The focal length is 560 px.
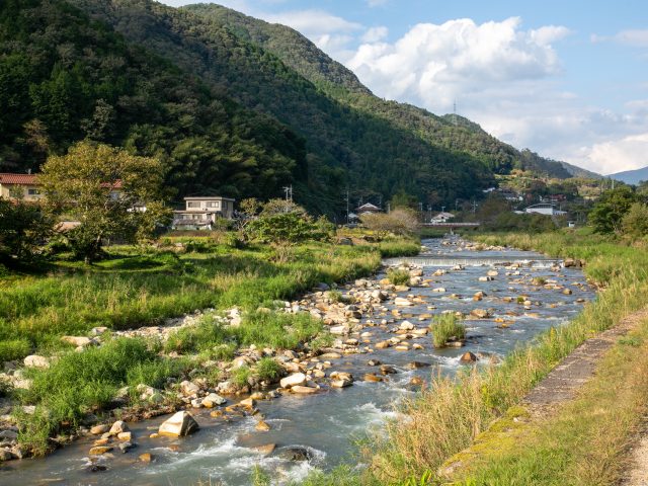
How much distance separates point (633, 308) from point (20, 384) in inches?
630

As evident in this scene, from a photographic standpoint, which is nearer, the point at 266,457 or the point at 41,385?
the point at 266,457

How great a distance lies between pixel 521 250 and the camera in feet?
198

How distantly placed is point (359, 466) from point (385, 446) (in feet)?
2.16

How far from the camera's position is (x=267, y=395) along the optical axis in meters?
12.1

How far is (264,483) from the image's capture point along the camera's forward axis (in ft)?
23.0

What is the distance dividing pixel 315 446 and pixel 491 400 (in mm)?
3068

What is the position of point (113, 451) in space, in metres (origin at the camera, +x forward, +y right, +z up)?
(9.38, -3.52, -3.48)

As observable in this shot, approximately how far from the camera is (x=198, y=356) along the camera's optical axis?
45.8 ft

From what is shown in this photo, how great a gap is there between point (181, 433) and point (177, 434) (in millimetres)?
71

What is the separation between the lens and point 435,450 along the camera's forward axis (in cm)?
691

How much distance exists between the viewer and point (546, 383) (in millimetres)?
9156

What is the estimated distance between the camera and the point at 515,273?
120 feet

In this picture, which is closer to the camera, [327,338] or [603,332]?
[603,332]

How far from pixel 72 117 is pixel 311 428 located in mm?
72730

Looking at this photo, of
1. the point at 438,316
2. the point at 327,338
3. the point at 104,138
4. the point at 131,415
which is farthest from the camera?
the point at 104,138

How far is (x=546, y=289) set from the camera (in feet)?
95.3

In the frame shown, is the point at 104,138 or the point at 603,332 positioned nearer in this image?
the point at 603,332

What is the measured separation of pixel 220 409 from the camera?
37.0 feet

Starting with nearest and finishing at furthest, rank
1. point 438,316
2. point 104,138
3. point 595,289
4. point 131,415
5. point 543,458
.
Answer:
point 543,458
point 131,415
point 438,316
point 595,289
point 104,138

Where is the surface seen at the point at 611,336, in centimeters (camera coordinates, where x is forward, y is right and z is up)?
(1245, 638, -208)

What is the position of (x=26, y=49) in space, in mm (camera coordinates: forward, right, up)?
(76500, -40579, 26477)

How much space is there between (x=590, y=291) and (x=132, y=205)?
2351 centimetres
